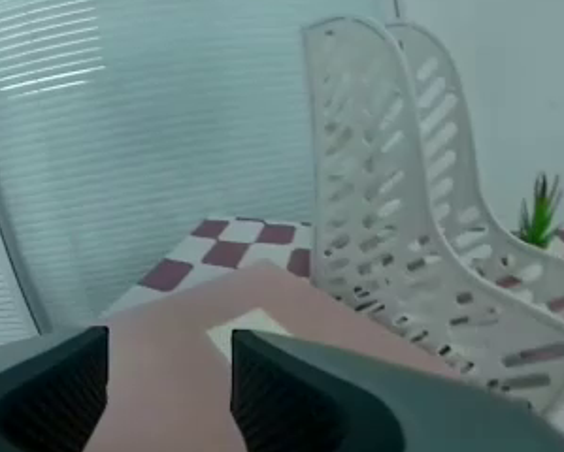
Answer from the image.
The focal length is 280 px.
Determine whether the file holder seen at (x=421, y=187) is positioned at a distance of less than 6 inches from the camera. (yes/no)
no
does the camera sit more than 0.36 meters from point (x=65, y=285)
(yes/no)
yes
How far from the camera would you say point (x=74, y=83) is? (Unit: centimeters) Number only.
39.3
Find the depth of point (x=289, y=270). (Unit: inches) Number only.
16.7
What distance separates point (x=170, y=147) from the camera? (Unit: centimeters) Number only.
53.1
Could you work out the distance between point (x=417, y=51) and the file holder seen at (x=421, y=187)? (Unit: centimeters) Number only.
9.9
